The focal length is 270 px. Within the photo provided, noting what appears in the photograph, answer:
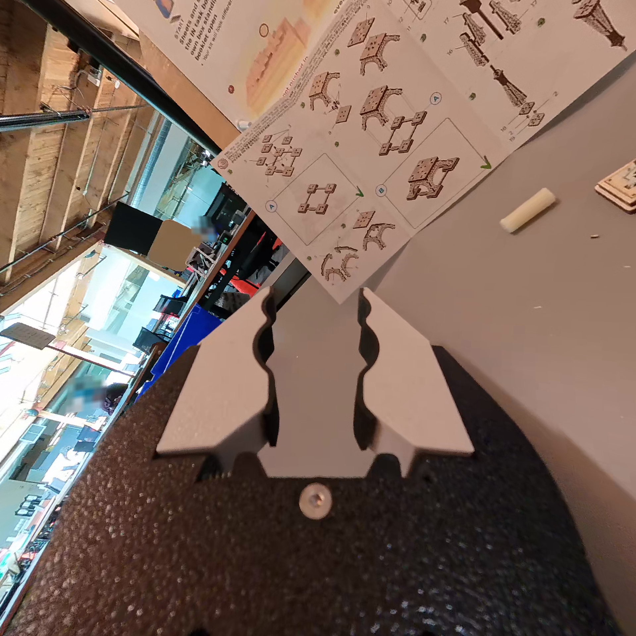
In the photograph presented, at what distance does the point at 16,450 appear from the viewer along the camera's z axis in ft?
15.569

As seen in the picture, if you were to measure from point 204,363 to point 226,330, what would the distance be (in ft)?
0.061

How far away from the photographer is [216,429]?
0.066m

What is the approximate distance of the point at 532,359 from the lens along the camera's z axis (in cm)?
12.2

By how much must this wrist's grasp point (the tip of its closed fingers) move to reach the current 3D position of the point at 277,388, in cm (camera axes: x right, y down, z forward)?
(-4.6, 9.5, 15.1)

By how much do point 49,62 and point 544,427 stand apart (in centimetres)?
576.0

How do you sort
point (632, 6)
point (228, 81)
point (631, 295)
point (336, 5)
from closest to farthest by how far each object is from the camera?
point (631, 295) < point (632, 6) < point (336, 5) < point (228, 81)

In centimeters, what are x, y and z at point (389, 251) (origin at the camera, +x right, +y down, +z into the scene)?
(6.4, -6.0, 24.0)

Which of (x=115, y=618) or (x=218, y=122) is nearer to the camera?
(x=115, y=618)

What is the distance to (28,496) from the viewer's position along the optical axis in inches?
174.12

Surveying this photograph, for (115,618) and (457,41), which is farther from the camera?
(457,41)

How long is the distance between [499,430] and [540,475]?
0.037 ft

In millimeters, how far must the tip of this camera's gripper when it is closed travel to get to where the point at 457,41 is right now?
201

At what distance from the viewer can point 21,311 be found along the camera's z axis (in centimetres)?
490.8

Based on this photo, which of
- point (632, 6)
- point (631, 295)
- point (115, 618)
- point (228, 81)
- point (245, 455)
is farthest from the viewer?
point (228, 81)

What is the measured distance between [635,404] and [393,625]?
0.372 ft

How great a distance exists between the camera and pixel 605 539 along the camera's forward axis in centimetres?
8.3

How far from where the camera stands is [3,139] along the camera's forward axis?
3.350 m

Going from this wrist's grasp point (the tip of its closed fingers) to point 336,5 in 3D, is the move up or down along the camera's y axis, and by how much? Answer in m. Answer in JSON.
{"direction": "up", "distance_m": 0.238}

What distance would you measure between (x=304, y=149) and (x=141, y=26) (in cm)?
21.8

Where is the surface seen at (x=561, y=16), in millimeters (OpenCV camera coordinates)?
(145, -180, 159)

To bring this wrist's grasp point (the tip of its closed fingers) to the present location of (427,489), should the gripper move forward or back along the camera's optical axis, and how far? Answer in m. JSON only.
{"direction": "back", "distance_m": 0.100}

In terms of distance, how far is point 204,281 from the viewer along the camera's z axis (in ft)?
5.936

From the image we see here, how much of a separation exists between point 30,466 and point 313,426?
7161mm

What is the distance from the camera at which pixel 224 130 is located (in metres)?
0.275

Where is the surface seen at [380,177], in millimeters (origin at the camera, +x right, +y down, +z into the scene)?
(53, -119, 226)

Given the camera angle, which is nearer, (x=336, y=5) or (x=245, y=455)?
(x=245, y=455)
